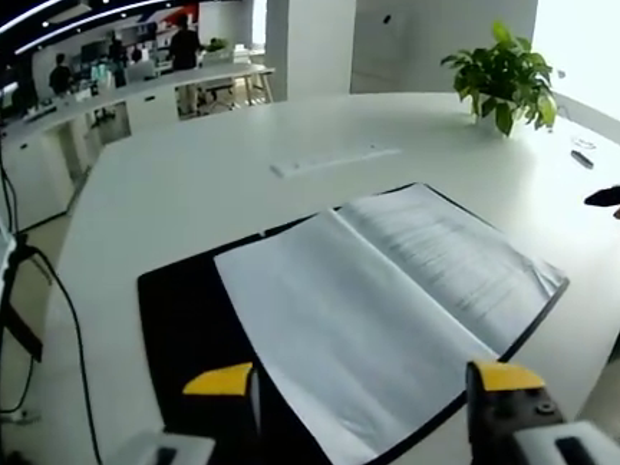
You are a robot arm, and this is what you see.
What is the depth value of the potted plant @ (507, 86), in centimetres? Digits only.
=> 65.7
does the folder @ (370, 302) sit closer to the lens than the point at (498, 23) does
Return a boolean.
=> True
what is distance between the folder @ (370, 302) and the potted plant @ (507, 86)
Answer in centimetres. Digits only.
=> 78.2
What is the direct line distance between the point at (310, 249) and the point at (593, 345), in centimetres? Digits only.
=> 37.5
